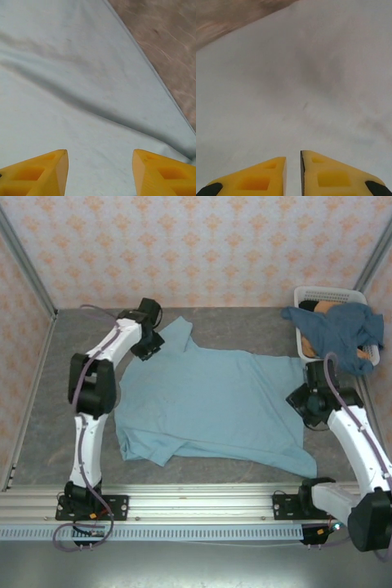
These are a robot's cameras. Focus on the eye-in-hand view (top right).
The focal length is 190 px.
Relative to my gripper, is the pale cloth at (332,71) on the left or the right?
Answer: right
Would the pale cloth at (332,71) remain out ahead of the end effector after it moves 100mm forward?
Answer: nope
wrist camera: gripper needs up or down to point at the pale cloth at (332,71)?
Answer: up
